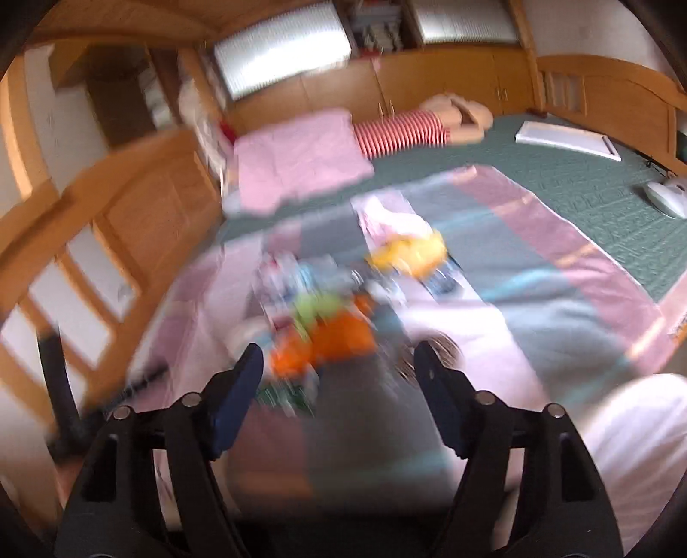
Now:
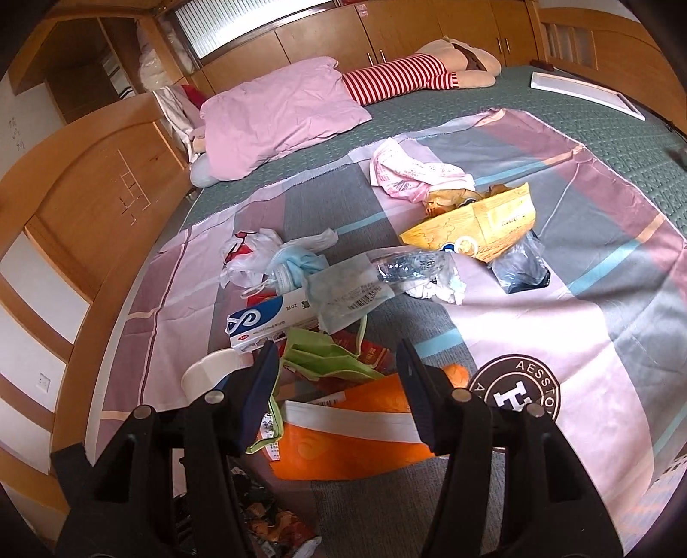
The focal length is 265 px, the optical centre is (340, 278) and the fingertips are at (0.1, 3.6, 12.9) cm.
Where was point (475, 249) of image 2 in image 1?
[410, 270]
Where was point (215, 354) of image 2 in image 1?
[251, 322]
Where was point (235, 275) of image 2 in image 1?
[263, 280]
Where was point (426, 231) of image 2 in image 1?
[381, 258]
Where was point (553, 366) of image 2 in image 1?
[458, 341]
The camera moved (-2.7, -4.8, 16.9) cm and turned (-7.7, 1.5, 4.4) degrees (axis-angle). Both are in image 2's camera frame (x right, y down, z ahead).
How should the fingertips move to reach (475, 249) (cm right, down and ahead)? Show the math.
Match in image 1: (410, 270)
Lens distortion: too large to triangulate
Estimated depth ≈ 18.9 cm
Right of the camera ≈ 10.7 cm
Down from the camera ≈ -2.3 cm
Offset = (right, down, depth) - fingertips = (10.7, -2.3, 18.9) - (0.1, 3.6, 12.9) = (10.6, -5.9, 6.0) cm
If I closed now, would that point be between the fingertips? no
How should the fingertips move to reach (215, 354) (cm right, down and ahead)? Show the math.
Match in image 1: (251, 322)
Lens distortion: too large to triangulate
Estimated depth ≈ 23.7 cm
Right of the camera ≈ -12.5 cm
Down from the camera ≈ 7.7 cm
Offset = (right, down, depth) - fingertips = (-12.5, 7.7, 23.7) - (0.1, 3.6, 12.9) = (-12.6, 4.1, 10.8) cm
If I closed now, would that point be between the fingertips? no
